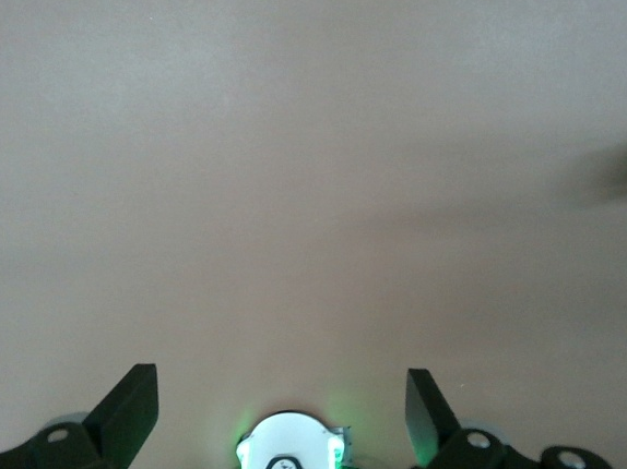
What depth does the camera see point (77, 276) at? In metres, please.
0.663

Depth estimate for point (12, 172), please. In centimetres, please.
61.0

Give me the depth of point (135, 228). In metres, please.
0.639

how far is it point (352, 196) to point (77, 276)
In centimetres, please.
45.0

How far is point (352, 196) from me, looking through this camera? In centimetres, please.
62.7

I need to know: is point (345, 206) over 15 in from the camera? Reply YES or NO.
YES

